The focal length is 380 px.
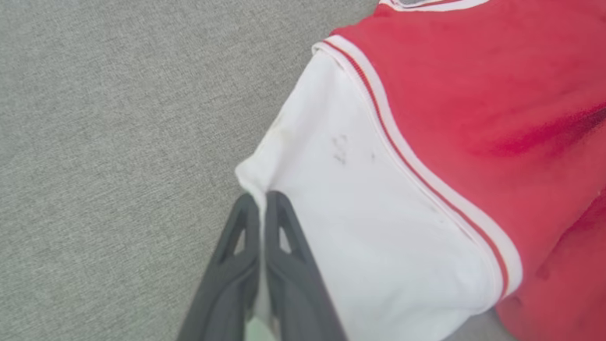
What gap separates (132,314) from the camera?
0.574 ft

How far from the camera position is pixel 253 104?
221 millimetres

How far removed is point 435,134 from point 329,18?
0.10 m

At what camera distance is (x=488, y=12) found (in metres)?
0.26

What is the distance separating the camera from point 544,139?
0.22 metres

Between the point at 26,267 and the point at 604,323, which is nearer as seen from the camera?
the point at 26,267

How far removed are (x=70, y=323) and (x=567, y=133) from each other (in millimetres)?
281

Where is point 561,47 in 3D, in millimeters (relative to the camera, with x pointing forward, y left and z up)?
(255, -167, 80)

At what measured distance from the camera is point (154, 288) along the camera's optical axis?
0.591 feet

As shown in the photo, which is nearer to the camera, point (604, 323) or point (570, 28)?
point (604, 323)

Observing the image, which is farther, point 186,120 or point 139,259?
point 186,120

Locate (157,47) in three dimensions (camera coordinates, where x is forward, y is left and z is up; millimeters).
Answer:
(230, 89, 76)

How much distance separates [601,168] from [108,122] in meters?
0.27

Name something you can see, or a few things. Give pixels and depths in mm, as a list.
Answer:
- garment [559, 141]: 221 mm

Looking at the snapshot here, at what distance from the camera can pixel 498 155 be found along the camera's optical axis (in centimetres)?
21.4

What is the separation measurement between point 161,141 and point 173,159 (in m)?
0.01

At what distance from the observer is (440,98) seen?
0.22 m

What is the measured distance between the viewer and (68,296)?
174 mm
